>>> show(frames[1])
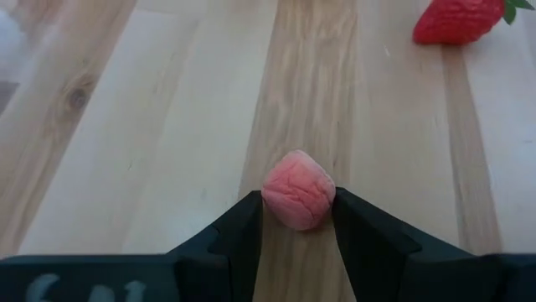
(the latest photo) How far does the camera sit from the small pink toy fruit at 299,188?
about 4.0 inches
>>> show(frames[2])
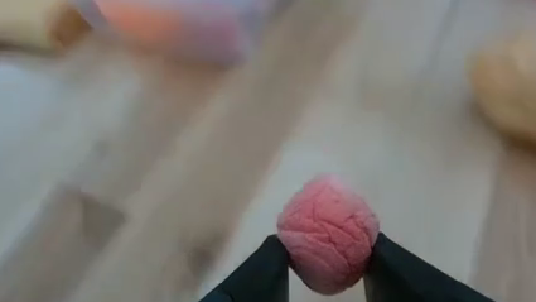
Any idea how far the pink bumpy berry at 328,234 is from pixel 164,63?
about 6.4 inches
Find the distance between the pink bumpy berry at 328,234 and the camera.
about 3.6 inches
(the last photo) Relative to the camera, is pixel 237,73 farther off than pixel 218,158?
yes
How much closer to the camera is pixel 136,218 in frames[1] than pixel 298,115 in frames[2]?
3.2 inches
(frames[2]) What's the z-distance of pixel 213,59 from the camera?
about 8.7 inches
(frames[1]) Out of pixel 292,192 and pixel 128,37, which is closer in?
pixel 292,192
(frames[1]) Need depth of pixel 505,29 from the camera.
about 5.6 inches
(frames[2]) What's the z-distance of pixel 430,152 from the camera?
about 7.0 inches
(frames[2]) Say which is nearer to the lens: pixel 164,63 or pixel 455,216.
pixel 455,216
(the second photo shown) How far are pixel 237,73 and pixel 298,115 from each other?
about 1.7 inches
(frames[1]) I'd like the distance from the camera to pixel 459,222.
about 4.3 inches
